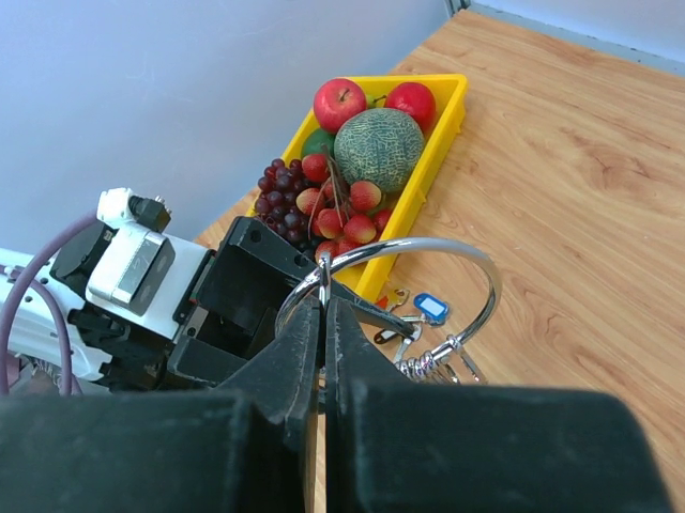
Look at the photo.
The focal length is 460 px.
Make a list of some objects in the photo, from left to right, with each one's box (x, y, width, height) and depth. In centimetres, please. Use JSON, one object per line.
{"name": "yellow plastic tray", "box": [281, 74, 187, 227], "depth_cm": 53.3}
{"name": "red yellow fruit", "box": [295, 187, 29, 29], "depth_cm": 60.6}
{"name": "green avocado", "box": [302, 128, 33, 30], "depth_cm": 69.7}
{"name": "red yellow fruit", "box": [302, 153, 28, 31], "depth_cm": 60.1}
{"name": "red apple", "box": [313, 78, 54, 56], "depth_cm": 64.1}
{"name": "red yellow fruit", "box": [316, 208, 29, 31], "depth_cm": 58.8}
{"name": "green melon", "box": [334, 108, 91, 85], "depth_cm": 57.1}
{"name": "red yellow fruit", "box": [342, 214, 35, 31], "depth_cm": 57.2}
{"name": "red yellow fruit", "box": [350, 181, 32, 32], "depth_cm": 57.8}
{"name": "red apple", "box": [384, 82, 52, 52], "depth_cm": 64.4}

